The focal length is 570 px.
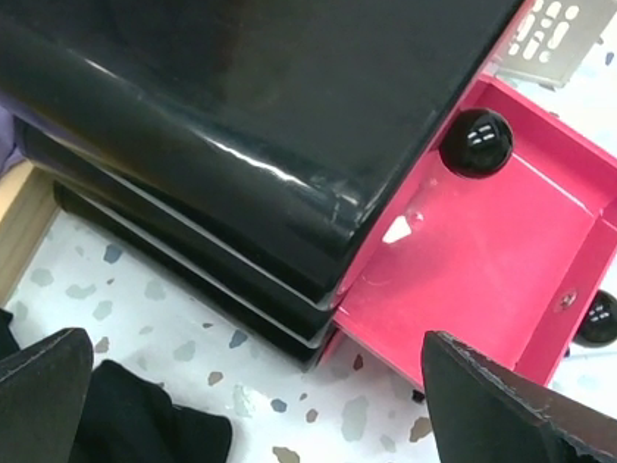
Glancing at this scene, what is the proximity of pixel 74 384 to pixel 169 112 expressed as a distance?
114mm

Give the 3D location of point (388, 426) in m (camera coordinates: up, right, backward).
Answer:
(-0.117, 0.048, -0.341)

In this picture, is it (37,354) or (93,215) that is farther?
(93,215)

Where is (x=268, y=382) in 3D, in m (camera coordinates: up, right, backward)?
(-0.093, -0.025, -0.348)

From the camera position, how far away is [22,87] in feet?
0.74

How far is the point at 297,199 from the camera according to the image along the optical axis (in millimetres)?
202

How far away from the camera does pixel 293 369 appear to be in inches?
13.87

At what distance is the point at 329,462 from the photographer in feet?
1.08

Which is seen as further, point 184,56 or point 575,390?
point 575,390

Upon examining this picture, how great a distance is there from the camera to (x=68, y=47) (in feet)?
0.72

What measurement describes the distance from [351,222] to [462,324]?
0.13 metres

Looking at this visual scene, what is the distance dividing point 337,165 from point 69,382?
11.6 centimetres

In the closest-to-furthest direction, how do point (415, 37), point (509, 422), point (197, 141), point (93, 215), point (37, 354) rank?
point (509, 422), point (37, 354), point (197, 141), point (415, 37), point (93, 215)

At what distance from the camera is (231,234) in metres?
0.22

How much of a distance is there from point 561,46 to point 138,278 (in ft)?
1.15

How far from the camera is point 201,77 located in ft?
0.72

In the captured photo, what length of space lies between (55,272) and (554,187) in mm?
317

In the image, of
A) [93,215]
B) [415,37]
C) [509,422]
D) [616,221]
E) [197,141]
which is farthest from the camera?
[93,215]

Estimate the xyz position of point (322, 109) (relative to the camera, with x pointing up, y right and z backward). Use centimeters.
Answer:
(4.5, 0.5, -21.4)

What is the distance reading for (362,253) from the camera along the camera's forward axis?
211mm

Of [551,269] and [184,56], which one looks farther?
[551,269]

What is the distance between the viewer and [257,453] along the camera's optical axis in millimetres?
330

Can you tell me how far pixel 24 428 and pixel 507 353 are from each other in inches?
9.83
